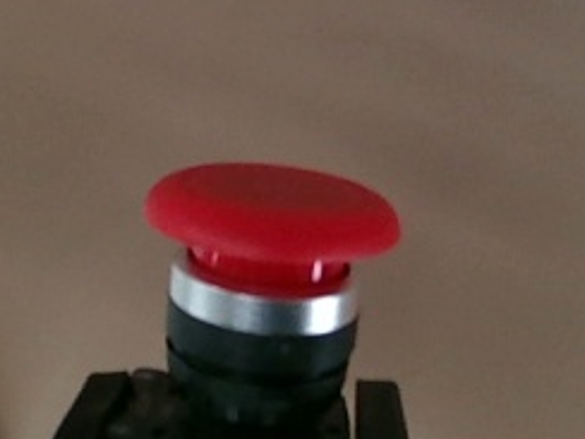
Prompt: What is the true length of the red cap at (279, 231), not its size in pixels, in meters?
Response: 0.038 meters.

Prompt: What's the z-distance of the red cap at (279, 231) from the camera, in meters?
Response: 0.136 meters.

